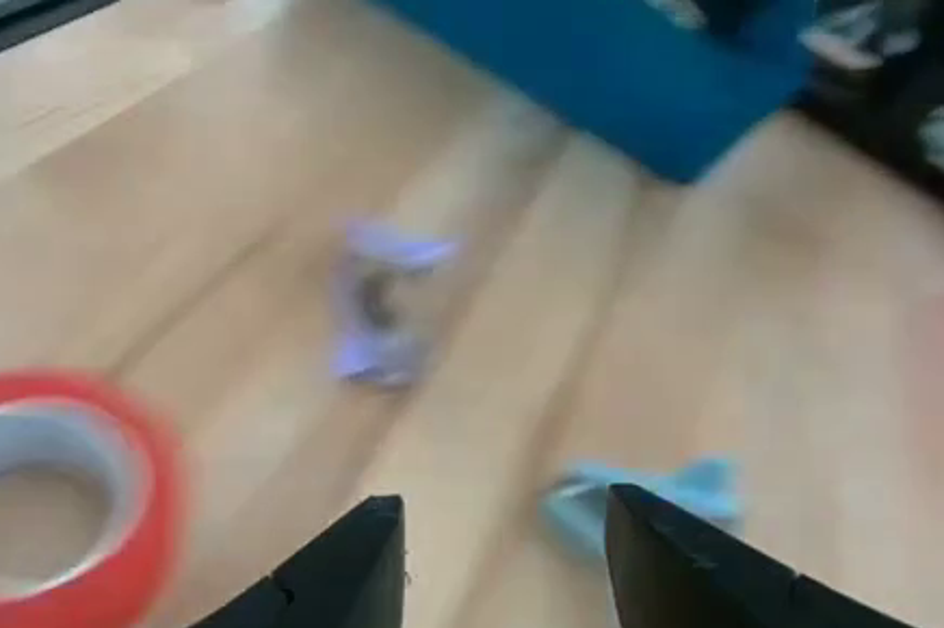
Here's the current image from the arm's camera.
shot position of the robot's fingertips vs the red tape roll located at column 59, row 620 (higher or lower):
higher
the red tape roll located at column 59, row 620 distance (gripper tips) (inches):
4
